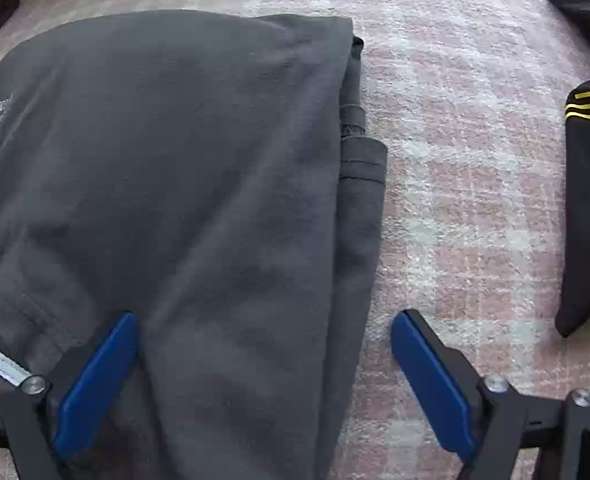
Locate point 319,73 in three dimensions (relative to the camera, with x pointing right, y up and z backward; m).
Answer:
(0.011, 0.065, -0.126)

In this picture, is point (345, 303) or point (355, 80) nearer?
point (345, 303)

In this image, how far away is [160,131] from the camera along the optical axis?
0.110 m

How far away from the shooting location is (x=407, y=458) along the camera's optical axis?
0.093 m

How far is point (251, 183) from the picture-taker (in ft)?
0.354

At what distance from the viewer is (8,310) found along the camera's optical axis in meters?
0.090

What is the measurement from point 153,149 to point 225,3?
15.4 cm

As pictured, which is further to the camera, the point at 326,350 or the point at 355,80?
the point at 355,80

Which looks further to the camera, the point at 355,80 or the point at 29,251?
the point at 355,80

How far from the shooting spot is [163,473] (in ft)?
0.269

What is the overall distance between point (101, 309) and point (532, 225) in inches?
6.50

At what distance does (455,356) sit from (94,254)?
114 mm

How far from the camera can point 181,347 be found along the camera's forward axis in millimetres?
93

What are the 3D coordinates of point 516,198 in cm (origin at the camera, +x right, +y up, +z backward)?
(9.4, 1.6, -12.4)

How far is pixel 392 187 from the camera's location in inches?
5.10

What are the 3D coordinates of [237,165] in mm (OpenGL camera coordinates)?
(-19, 24, -111)

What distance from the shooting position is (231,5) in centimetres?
19.1

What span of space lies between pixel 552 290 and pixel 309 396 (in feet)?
0.336

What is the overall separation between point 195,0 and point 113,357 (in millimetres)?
238

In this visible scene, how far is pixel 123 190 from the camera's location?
105 millimetres

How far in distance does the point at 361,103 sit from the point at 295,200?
7.0 cm
